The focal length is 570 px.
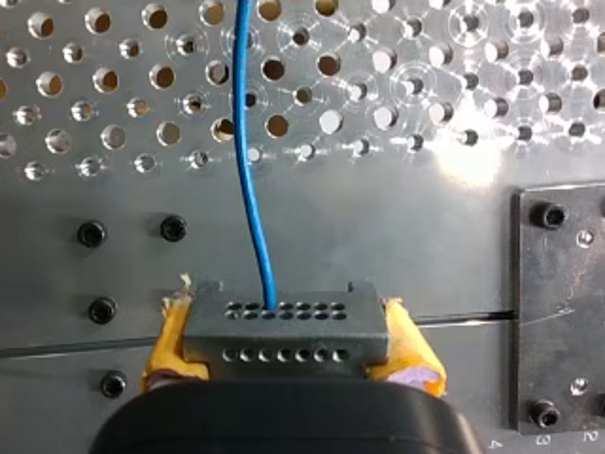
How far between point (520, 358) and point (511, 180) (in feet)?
0.23

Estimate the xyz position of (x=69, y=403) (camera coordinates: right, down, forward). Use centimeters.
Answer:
(-9.3, 7.1, 22.3)

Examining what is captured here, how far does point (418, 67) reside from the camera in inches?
8.25

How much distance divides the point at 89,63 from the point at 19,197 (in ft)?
0.18

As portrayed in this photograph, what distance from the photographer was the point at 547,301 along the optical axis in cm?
22.4

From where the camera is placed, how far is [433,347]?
229mm

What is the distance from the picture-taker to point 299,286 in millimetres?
221

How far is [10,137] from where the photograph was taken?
0.20 meters

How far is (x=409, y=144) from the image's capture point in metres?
0.21

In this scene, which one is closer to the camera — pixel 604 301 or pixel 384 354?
pixel 384 354

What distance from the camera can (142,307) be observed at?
0.22 meters

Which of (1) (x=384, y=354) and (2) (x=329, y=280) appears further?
(2) (x=329, y=280)

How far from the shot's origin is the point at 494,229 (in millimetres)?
222

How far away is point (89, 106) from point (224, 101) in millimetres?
48

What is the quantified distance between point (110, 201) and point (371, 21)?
0.12m

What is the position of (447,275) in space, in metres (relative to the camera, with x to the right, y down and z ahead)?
(0.056, 0.019, 0.224)

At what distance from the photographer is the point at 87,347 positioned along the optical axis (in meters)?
0.22

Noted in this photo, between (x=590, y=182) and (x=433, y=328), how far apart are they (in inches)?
3.14

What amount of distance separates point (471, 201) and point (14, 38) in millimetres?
176

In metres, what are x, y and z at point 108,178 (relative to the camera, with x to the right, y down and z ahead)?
(-0.072, -0.018, 0.209)

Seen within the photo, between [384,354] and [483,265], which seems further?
[483,265]
